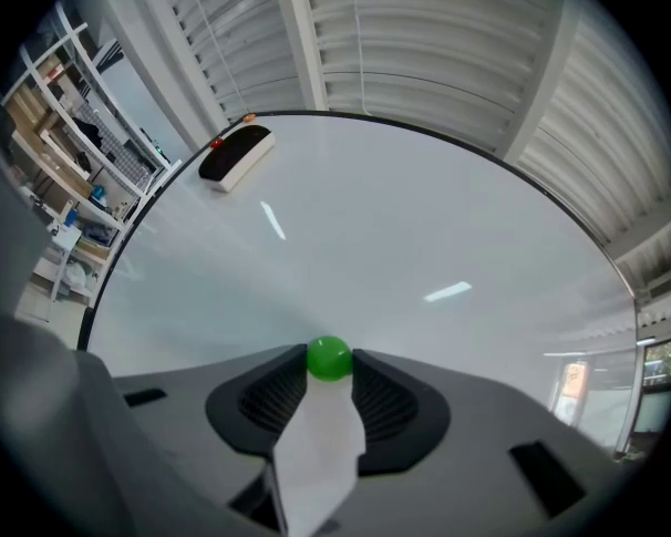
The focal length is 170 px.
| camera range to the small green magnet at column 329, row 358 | 10 centimetres |
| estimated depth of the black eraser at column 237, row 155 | 17 centimetres |
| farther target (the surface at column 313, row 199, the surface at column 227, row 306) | The surface at column 313, row 199 |
